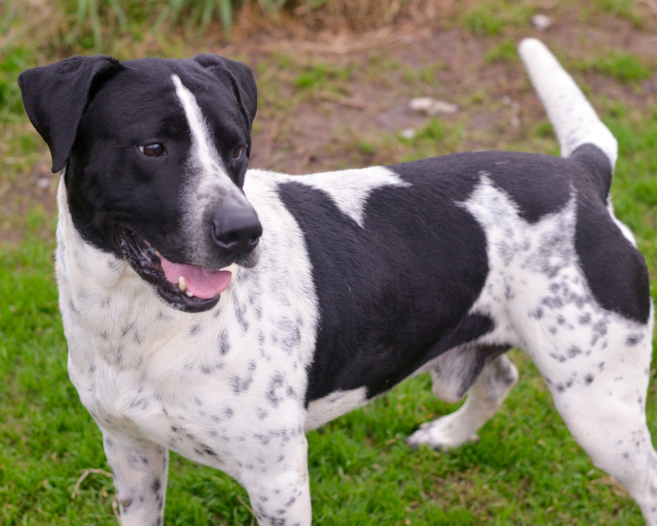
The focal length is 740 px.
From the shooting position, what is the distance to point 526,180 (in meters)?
2.82

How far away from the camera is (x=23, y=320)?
4.12m

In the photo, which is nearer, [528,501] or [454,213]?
[454,213]

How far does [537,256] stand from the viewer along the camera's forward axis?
271 cm

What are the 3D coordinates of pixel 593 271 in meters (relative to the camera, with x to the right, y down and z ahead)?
(0.96, 0.03, 2.69)

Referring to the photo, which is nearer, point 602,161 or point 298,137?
point 602,161

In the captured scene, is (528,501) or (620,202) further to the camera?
(620,202)

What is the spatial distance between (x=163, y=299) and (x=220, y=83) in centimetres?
72

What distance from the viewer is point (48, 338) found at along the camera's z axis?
402 cm

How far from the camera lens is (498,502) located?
3471mm

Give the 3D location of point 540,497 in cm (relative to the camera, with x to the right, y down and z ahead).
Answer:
(100, 111, 351)

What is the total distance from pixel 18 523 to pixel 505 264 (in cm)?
234

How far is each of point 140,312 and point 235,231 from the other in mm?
489

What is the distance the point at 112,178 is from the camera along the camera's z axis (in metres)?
2.12

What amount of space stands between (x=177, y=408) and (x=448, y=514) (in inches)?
62.8

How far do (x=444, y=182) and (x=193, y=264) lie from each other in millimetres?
1127

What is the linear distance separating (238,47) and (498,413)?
3896 mm

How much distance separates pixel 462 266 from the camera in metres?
2.71

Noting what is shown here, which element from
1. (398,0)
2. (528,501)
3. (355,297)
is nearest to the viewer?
(355,297)

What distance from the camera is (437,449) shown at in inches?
145

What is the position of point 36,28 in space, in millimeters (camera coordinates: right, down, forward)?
(-2378, -1910, 6051)

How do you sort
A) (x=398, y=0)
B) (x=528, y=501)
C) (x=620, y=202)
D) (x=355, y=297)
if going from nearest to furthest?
(x=355, y=297) → (x=528, y=501) → (x=620, y=202) → (x=398, y=0)

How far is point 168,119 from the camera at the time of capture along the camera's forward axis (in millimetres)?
2109
